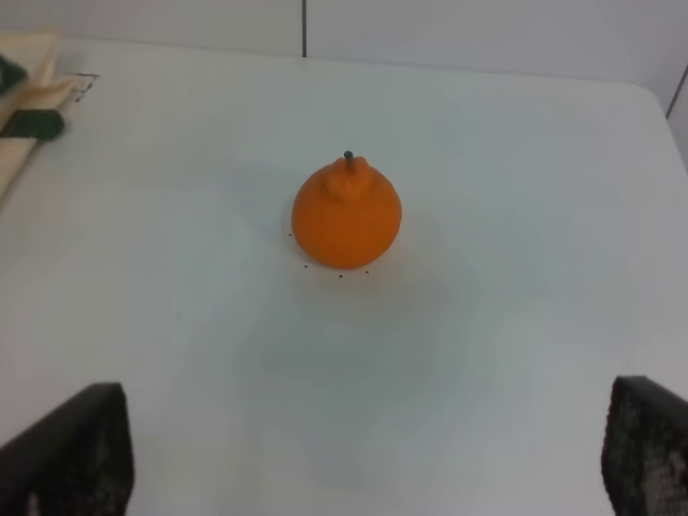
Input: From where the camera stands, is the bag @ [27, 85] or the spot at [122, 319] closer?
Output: the spot at [122, 319]
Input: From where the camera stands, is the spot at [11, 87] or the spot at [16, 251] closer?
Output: the spot at [16, 251]
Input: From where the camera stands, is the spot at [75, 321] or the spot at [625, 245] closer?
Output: the spot at [75, 321]
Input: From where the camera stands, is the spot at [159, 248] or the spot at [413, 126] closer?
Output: the spot at [159, 248]
